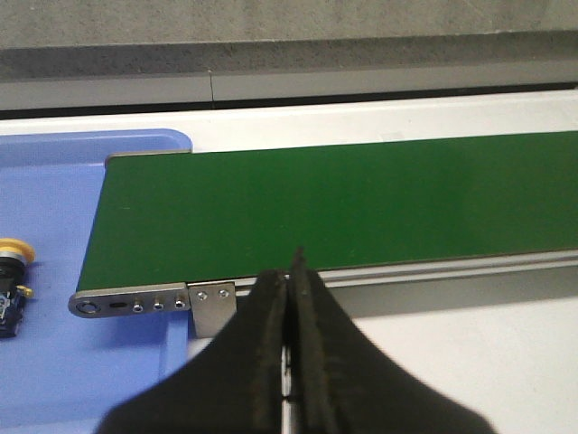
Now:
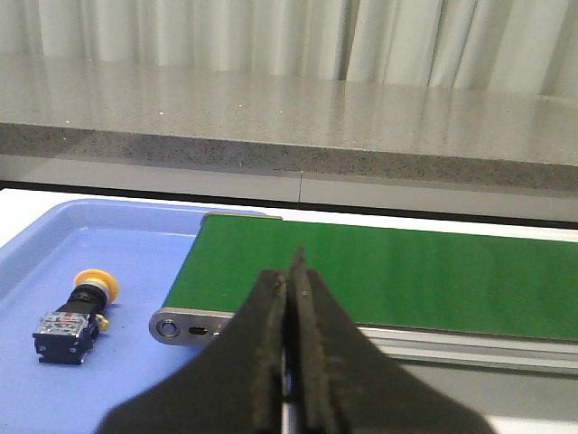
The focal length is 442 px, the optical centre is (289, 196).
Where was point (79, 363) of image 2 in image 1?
[13, 335]
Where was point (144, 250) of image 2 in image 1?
[53, 191]
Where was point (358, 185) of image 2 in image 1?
[272, 78]
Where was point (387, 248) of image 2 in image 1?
[298, 172]
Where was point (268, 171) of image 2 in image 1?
[172, 74]
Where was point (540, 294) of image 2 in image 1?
[433, 207]
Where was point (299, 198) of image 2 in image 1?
[212, 97]
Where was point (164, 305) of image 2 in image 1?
[80, 285]
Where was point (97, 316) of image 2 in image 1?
[18, 288]
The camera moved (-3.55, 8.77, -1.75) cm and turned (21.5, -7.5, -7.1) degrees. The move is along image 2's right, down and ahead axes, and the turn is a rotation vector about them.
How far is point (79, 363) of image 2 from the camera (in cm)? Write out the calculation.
In image 1: (13, 335)
Lens distortion: small
Corrected for the turn = (13, 335) rotated by (-21.5, 7.5, 7.1) degrees = (17, 491)
Parallax in y = 491 − 363 = 128 px
Pixels from centre = 491 − 196 = 295 px
Depth = (focal length × move down − pixels from centre × move ahead) / parallax = (442 × 8.77 − 295 × (-1.75)) / 128 = (3876.34 − (-516.25)) / 128 = 4392.59 / 128 = 34.3 cm
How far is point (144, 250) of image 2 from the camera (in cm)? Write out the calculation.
In image 1: (53, 191)
Lens distortion: small
Corrected for the turn = (53, 191) rotated by (-21.5, 7.5, 7.1) degrees = (105, 332)
Parallax in y = 332 − 250 = 82 px
Pixels from centre = 332 − 196 = 136 px
Depth = (focal length × move down − pixels from centre × move ahead) / parallax = (442 × 8.77 − 136 × (-1.75)) / 82 = (3876.34 − (-238)) / 82 = 4114.34 / 82 = 50.2 cm
